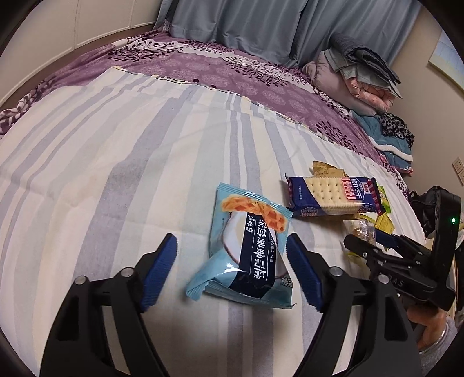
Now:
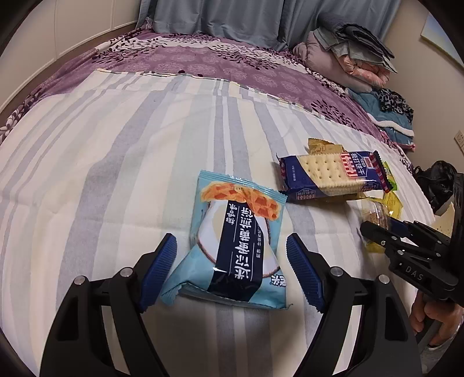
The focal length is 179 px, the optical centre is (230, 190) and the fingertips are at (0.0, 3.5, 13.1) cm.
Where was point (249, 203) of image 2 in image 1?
[263, 216]
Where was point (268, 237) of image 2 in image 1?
[278, 247]
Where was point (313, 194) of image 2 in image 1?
[315, 212]
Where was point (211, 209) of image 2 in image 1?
[233, 219]
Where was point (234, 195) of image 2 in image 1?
[251, 208]
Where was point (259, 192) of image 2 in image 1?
[271, 207]
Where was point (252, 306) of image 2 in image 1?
[262, 304]
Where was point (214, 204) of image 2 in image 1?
[236, 214]
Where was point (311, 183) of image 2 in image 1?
[314, 203]
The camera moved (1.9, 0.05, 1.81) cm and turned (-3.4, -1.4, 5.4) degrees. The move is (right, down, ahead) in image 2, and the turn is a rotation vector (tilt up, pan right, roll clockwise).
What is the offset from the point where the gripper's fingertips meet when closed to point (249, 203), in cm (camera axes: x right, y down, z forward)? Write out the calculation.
Match in image 1: (263, 216)
Lens distortion: small
With the camera's turn undone = (263, 216) rotated by (3.4, 1.4, -5.4) degrees = (269, 202)
Disparity in x = 269 − 249 = 20 px
Pixels from centre = 269 − 230 = 39 px
Depth = (focal length × move right − pixels from centre × move ahead) / disparity = (179 × 1.9 − 39 × 1.81) / 20 = (340.1 − 70.59) / 20 = 269.51 / 20 = 13.5 cm
Right of the camera = (x − centre x) × depth / focal length = (249 − 230) × 13.5 / 179 = 1.4 cm
Down from the camera = (y − centre y) × depth / focal length = (203 − 190) × 13.5 / 179 = 1.0 cm
From the fingertips = (right, down, depth) − fingertips = (1.4, 1.0, 13.5) − (0.0, 3.5, 13.1) = (1.4, -2.5, 0.4) cm
Between the fingers? no
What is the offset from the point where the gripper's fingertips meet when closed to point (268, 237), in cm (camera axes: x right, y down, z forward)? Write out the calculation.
Match in image 1: (278, 247)
Lens distortion: too large to triangulate
Depth by eye ≈ 12.2 cm
Right of the camera ≈ 2.8 cm
Down from the camera ≈ 3.4 cm
From the fingertips = (right, down, depth) − fingertips = (2.8, 3.4, 12.2) − (0.0, 3.5, 13.1) = (2.8, -0.1, -0.9) cm
Between the fingers? maybe
